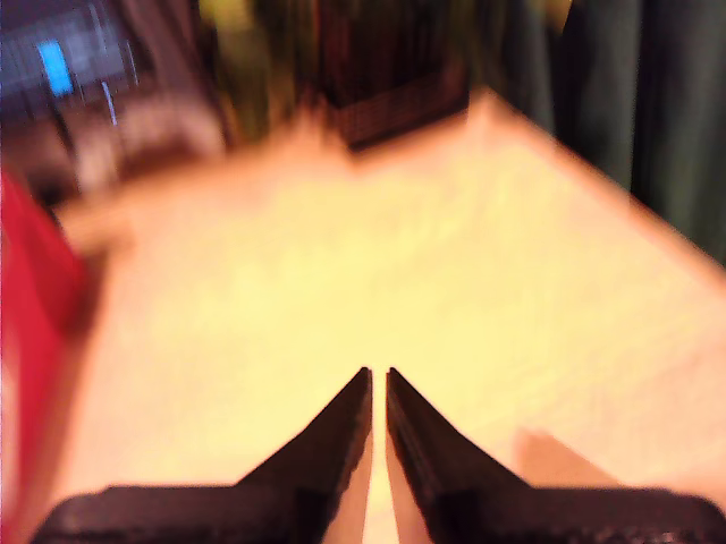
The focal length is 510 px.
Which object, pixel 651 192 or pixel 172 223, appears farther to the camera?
pixel 651 192

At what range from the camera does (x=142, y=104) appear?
0.543m

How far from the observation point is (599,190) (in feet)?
1.130

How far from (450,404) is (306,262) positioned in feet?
0.517

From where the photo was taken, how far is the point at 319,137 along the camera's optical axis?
505mm

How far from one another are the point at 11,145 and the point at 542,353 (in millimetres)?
596

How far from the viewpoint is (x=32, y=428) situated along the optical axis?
1.024ft

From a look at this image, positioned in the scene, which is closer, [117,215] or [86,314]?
[86,314]

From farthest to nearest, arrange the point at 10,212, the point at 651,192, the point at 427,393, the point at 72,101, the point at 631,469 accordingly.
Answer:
1. the point at 651,192
2. the point at 72,101
3. the point at 10,212
4. the point at 427,393
5. the point at 631,469

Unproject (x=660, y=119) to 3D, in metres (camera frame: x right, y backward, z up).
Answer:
(0.368, -0.657, 0.194)

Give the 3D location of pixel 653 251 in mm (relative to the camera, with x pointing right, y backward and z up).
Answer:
(162, -296, 12)

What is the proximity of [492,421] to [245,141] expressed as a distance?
40.4 cm

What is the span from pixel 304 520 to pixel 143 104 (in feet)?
1.880

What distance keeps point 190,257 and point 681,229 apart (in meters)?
0.683

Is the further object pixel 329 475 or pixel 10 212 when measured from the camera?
pixel 10 212

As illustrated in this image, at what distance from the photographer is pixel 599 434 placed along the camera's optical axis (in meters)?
0.230

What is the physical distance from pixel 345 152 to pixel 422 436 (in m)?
0.404

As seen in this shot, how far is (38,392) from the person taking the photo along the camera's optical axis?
0.327 metres

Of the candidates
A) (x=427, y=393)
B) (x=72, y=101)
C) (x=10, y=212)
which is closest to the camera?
(x=427, y=393)

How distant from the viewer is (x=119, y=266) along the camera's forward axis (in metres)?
0.426

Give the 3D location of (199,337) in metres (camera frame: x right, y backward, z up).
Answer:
(-0.112, -0.340, -0.043)

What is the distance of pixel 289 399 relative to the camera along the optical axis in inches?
11.24

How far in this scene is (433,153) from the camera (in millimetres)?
431
